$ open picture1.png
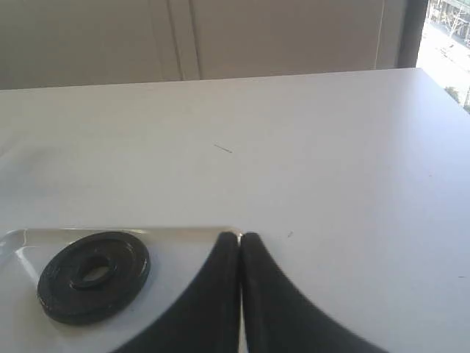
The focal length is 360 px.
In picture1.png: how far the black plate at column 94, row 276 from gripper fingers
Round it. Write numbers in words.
twenty-five centimetres
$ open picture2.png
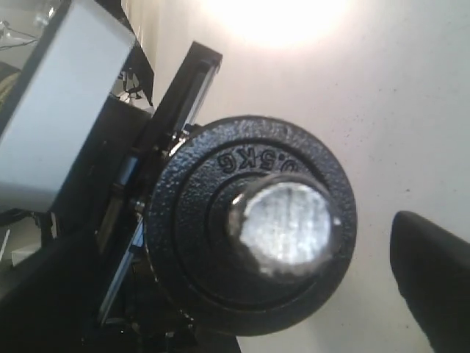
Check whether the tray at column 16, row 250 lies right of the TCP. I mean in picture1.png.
nope
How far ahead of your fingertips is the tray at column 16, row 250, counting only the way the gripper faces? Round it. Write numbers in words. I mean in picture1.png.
twenty centimetres
